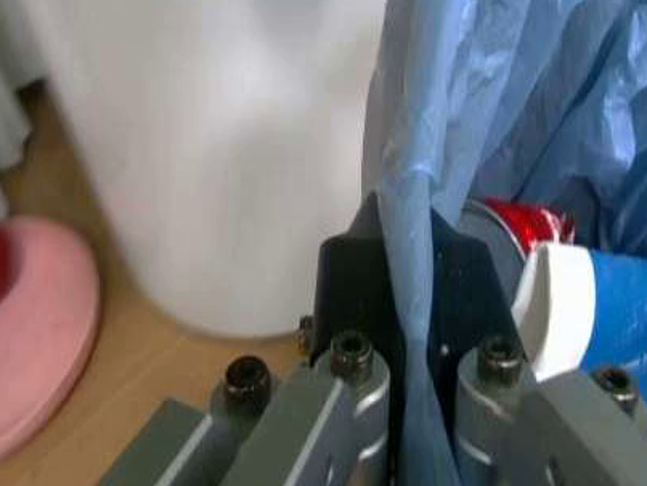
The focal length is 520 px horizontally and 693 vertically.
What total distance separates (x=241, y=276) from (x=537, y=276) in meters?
0.314

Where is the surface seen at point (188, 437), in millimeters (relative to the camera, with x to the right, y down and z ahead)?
(-20, 22, 81)

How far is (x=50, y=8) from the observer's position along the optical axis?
36.1 cm

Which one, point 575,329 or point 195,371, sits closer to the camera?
point 575,329

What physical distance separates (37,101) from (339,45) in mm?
525

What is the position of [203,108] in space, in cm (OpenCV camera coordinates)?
(-8.0, -6.8, 35.5)

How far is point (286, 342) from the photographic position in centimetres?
52.5

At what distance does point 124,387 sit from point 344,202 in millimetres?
243

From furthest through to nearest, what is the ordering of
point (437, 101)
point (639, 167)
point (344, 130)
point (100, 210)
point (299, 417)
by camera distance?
point (100, 210) → point (344, 130) → point (639, 167) → point (437, 101) → point (299, 417)

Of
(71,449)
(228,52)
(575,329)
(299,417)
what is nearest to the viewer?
(299,417)

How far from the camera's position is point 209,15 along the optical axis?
1.034 feet

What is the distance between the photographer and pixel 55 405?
478 mm

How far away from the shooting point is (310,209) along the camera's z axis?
427 mm

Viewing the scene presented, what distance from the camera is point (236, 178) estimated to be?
1.284 ft

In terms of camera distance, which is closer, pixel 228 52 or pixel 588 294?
pixel 588 294

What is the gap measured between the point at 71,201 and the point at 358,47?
1.342 feet

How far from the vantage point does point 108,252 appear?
575mm

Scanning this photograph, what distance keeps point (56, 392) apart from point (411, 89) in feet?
1.513

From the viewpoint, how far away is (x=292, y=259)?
456mm

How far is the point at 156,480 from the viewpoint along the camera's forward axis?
2.93 inches

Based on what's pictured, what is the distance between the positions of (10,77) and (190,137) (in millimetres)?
416

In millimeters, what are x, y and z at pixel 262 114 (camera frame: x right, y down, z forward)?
(-41, -66, 359)

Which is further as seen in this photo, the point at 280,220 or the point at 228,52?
the point at 280,220
